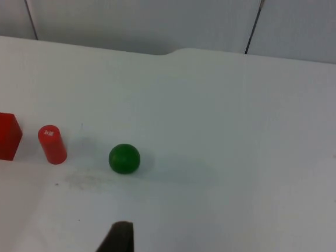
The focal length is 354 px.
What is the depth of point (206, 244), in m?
0.459
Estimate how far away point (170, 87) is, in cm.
61.1
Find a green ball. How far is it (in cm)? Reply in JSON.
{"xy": [123, 158], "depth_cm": 48.7}
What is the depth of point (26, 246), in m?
0.452
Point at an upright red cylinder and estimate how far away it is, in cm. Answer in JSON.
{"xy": [51, 145], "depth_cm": 47.7}
